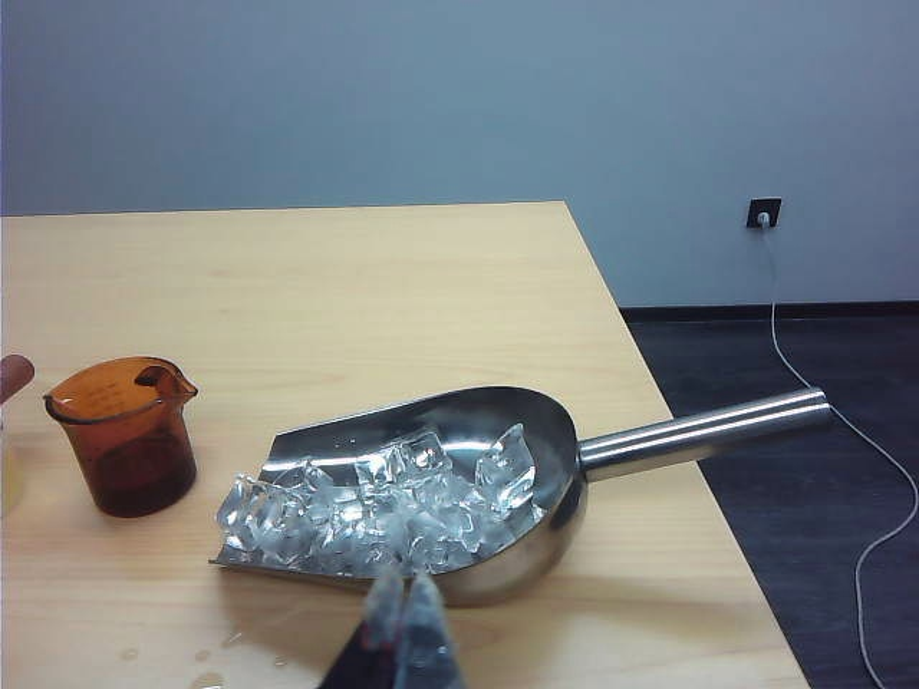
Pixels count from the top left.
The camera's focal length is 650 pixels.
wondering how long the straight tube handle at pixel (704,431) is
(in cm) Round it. Estimated 10 centimeters.
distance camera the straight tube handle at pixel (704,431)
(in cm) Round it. Roughly 27 centimeters from the viewpoint.
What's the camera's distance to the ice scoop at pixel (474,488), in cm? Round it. It's roughly 30 centimeters from the lens.
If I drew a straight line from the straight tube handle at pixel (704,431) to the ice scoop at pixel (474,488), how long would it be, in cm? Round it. I get 10 centimeters.
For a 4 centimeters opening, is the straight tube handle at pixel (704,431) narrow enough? yep
